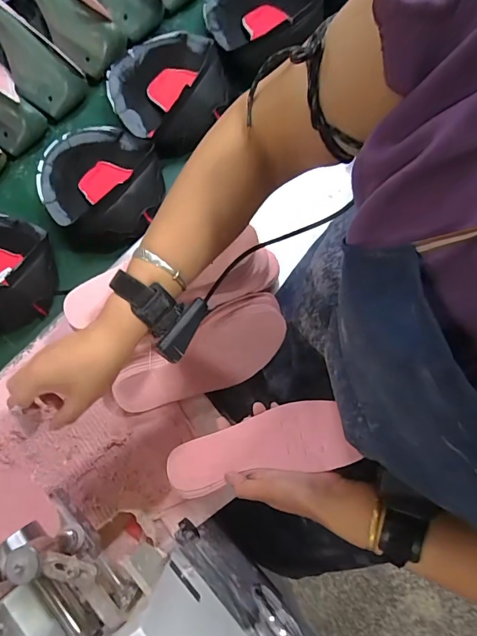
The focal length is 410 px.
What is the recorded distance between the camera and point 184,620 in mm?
396

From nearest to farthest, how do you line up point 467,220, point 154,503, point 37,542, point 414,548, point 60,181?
point 467,220
point 37,542
point 414,548
point 154,503
point 60,181

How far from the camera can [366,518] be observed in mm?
405

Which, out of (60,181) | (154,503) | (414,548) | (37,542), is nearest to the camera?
(37,542)

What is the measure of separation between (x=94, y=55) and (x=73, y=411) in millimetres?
655

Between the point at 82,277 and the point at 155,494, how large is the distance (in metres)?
0.381

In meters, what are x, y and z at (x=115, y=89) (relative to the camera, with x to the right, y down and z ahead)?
(-0.215, -0.386, 0.728)

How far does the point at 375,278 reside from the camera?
0.925ft

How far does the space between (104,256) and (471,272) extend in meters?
0.572

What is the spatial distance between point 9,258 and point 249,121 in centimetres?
46.9

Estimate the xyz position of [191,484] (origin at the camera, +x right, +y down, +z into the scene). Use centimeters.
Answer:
(-5.7, 19.9, 46.5)

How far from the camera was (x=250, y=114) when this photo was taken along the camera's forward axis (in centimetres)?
36.5

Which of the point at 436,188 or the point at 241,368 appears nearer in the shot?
the point at 436,188

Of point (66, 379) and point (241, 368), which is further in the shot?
point (241, 368)

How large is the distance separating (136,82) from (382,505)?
759 millimetres

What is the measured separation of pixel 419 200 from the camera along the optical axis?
0.252 meters

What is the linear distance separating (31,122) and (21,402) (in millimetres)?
548

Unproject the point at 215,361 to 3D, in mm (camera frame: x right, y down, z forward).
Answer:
(-33, 62, 552)

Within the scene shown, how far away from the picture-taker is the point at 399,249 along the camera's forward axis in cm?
25.9

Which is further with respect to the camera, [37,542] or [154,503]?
[154,503]

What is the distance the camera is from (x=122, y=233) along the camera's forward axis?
641mm

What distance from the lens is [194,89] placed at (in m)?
0.671

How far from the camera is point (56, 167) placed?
0.705 meters
